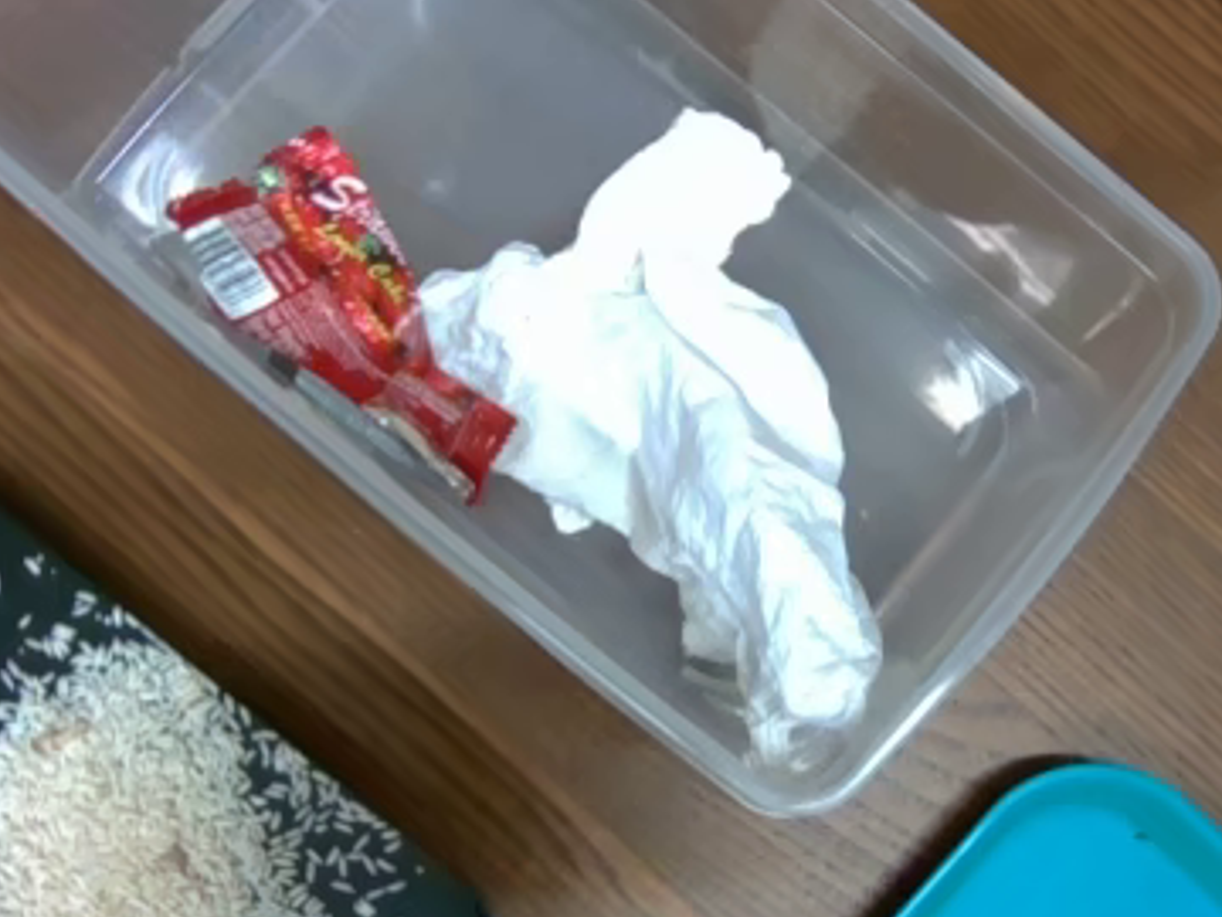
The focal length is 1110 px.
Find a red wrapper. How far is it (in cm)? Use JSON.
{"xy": [303, 273], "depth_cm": 34.8}
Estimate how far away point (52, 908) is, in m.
0.34
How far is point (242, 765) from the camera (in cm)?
35.2
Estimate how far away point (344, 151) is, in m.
0.38
